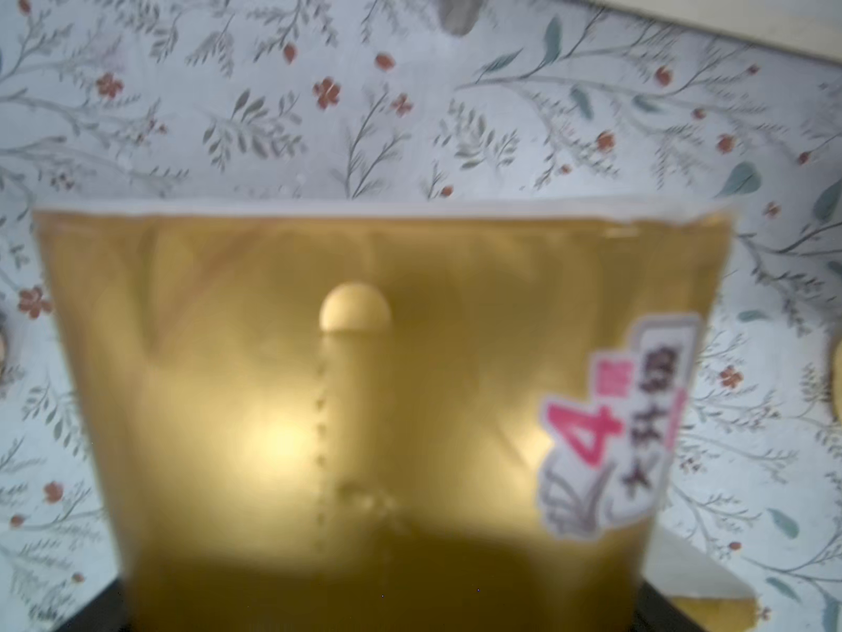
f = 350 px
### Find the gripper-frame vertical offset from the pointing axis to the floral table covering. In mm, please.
99mm up

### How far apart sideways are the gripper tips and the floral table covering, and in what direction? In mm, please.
88mm left

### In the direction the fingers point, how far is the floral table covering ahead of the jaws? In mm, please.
177mm

